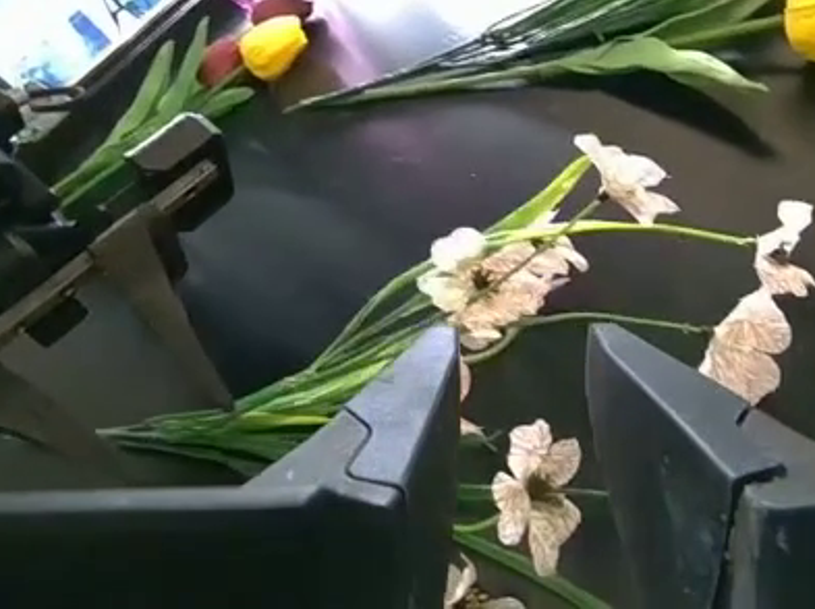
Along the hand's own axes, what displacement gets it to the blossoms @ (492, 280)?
Left by 5 millimeters / down by 33 millimeters / forward by 102 millimeters.

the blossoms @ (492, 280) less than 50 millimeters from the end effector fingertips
No.

